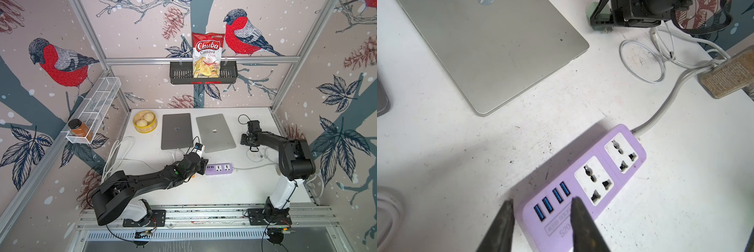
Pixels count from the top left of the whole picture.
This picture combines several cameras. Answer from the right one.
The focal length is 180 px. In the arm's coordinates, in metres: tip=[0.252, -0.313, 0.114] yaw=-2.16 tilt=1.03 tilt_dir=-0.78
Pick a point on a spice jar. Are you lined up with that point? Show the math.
Spice jar: at (747, 66)
Going straight down, the gripper lands at: (510, 212)
Error right in the image ≈ 0.370 m
Error up in the image ≈ 0.199 m
Image right, in the arm's axes = (cos(yaw), sin(yaw)) = (cos(-2.16), sin(-2.16)) = (-0.556, -0.831)
Image up, in the arm's axes = (-sin(yaw), cos(yaw)) = (0.831, -0.556)
Move = error right * image right + error up * image up = 0.370 * (-0.556, -0.831) + 0.199 * (0.831, -0.556) = (-0.040, -0.418) m
Goal = tip + move = (0.252, -0.313) + (-0.040, -0.418) = (0.212, -0.731) m
Distance to move = sqrt((-0.040)^2 + (-0.418)^2) = 0.420 m
Lined up (within 0.02 m)? 0.420 >= 0.02, so no
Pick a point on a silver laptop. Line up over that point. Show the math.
Silver laptop: at (477, 21)
Going straight down, the gripper lands at: (510, 212)
Error right in the image ≈ -0.065 m
Error up in the image ≈ 0.216 m
Image right, in the arm's axes = (cos(yaw), sin(yaw)) = (cos(-2.16), sin(-2.16)) = (-0.556, -0.831)
Image up, in the arm's axes = (-sin(yaw), cos(yaw)) = (0.831, -0.556)
Move = error right * image right + error up * image up = -0.065 * (-0.556, -0.831) + 0.216 * (0.831, -0.556) = (0.216, -0.066) m
Goal = tip + move = (0.252, -0.313) + (0.216, -0.066) = (0.468, -0.379) m
Distance to move = sqrt(0.216^2 + (-0.066)^2) = 0.226 m
Lined up before moving (within 0.02 m)? 0.226 >= 0.02, so no
